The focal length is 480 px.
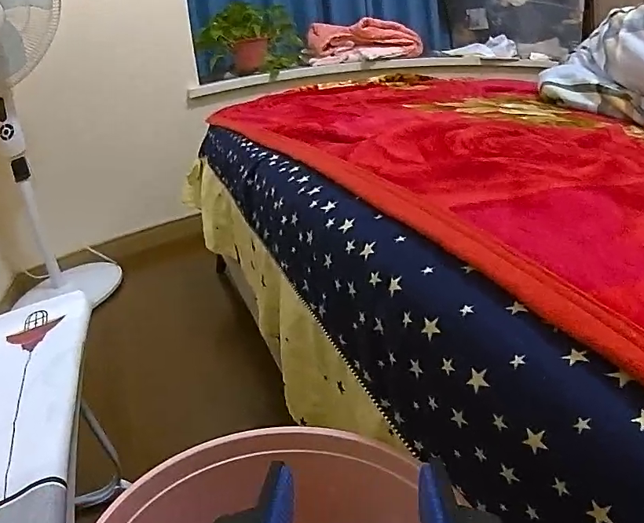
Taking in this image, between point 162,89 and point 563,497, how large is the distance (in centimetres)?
155.4

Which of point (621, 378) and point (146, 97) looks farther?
point (146, 97)

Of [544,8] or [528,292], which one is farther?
[544,8]

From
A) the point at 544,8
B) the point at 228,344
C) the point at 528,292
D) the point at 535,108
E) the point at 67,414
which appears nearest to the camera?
the point at 528,292

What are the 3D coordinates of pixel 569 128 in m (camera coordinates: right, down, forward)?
(0.269, -0.161, 0.477)

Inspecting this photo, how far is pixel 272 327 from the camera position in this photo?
0.56 meters

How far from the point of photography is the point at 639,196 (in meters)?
0.26

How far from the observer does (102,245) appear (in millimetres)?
1509

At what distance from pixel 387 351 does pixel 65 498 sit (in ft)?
0.78

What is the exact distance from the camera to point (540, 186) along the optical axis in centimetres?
27.9

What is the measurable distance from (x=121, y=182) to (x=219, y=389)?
88.6 cm

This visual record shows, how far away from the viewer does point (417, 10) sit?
220.0 centimetres

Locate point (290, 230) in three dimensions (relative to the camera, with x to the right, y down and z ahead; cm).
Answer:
(-2.7, -2.7, 41.9)

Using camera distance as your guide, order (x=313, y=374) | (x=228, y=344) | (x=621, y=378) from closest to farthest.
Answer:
(x=621, y=378), (x=313, y=374), (x=228, y=344)

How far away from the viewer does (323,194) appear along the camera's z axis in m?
0.38

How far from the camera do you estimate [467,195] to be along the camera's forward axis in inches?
11.24

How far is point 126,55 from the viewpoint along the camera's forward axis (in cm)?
133.6

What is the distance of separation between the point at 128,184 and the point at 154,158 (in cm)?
11.8

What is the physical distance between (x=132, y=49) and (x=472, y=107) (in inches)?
44.88

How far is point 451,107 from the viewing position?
652mm

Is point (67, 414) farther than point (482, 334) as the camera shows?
Yes

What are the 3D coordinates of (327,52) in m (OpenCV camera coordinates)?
(0.011, -0.781, 1.672)

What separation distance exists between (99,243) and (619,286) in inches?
62.48
